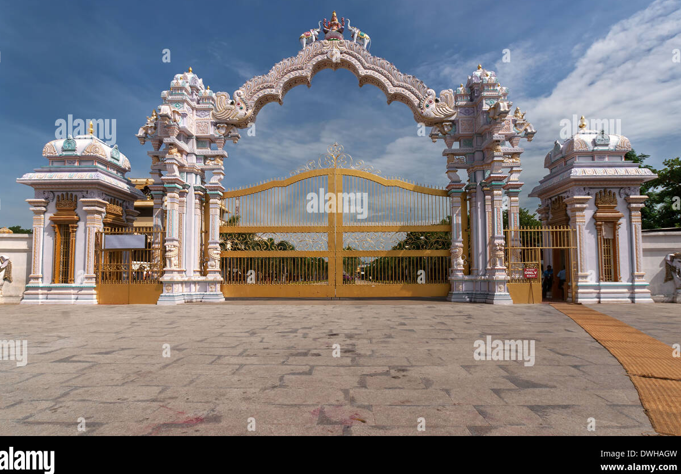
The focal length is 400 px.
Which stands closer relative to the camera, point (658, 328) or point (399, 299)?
point (658, 328)

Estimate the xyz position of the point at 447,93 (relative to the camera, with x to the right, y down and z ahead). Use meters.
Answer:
(3.18, -4.25, 11.80)

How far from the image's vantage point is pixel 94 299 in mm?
10809

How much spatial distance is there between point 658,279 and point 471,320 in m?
7.12

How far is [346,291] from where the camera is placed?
1140 cm

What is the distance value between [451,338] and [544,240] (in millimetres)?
8168

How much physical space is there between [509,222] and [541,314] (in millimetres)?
3604

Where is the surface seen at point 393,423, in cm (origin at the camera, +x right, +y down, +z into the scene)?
(35, 123, 267)

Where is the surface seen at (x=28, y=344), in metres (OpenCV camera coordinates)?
(-4.13, 1.42, 5.28)

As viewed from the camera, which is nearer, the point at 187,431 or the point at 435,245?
the point at 187,431

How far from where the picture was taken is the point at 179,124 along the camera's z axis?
36.5 feet

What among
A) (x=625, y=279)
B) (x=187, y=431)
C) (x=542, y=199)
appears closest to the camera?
(x=187, y=431)

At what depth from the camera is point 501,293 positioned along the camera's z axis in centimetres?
1041

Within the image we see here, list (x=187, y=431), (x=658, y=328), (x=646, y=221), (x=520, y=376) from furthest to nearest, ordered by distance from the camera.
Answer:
1. (x=646, y=221)
2. (x=658, y=328)
3. (x=520, y=376)
4. (x=187, y=431)

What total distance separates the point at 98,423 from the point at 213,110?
10.9 metres

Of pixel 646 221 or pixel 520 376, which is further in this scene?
pixel 646 221

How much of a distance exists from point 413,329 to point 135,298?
8068 millimetres

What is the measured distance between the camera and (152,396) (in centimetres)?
321

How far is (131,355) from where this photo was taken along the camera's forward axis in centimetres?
466

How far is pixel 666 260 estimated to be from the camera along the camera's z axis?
10.9 metres

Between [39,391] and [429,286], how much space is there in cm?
950

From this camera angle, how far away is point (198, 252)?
11.5 m

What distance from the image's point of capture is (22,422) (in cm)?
267
